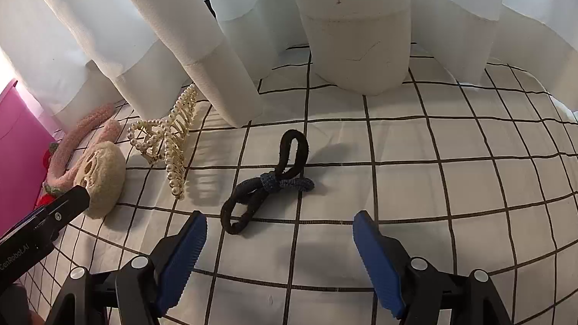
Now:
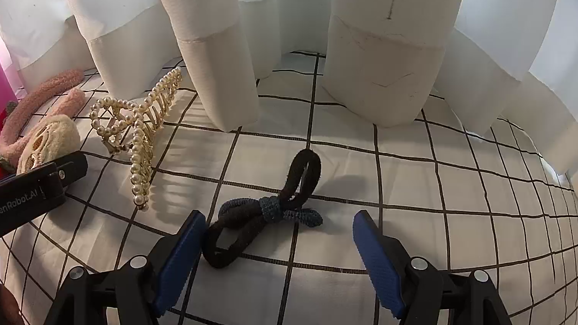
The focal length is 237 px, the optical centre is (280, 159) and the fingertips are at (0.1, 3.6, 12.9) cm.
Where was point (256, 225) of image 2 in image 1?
[260, 196]
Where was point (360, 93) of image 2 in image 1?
[342, 71]
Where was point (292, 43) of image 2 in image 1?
[285, 41]
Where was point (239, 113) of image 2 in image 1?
[245, 111]
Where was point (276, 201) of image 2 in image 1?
[273, 175]
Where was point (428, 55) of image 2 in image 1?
[388, 22]
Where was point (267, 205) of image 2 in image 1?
[266, 179]
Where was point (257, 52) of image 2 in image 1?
[250, 58]
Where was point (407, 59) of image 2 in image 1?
[369, 32]
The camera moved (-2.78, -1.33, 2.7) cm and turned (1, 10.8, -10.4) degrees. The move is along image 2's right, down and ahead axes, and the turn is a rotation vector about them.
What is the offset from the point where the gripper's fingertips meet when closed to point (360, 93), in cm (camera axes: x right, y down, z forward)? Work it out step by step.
Same point in image 1: (342, 71)
Lens distortion: small
Corrected for the turn = (342, 71) rotated by (-1, -10.8, 10.4) degrees = (310, 87)
Parallax in x = 310 - 360 = -50 px
Pixels from centre = 310 - 280 = 30 px
Depth = (focal length × move right - pixels from centre × move ahead) / parallax = (237 × (-2.78) - 30 × 2.7) / (-50) = (-658.86 - 81) / (-50) = -739.86 / (-50) = 14.8 cm
Right of the camera ≈ 5.4 cm
Down from the camera ≈ -4.4 cm
Offset = (right, down, depth) - fingertips = (5.4, -4.4, 14.8) - (0.1, 3.6, 12.9) = (5.3, -8.0, 1.9) cm
Between the fingers? no
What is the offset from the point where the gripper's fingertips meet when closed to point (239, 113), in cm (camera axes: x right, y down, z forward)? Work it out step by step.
Same point in image 1: (245, 111)
Lens distortion: small
Corrected for the turn = (245, 111) rotated by (-1, -10.8, 10.4) degrees = (207, 103)
Parallax in x = 207 - 239 = -32 px
Pixels from centre = 207 - 280 = -73 px
Depth = (focal length × move right - pixels from centre × move ahead) / parallax = (237 × (-2.78) - (-73) × 2.7) / (-32) = (-658.86 - (-197.1)) / (-32) = -461.76 / (-32) = 14.4 cm
Right of the camera = (x - centre x) × depth / focal length = (239 - 280) × 14.4 / 237 = -2.5 cm
Down from the camera = (y - centre y) × depth / focal length = (113 - 159) × 14.4 / 237 = -2.8 cm
Offset = (right, down, depth) - fingertips = (-2.5, -2.8, 14.4) - (0.1, 3.6, 12.9) = (-2.6, -6.4, 1.5) cm
Between the fingers? no
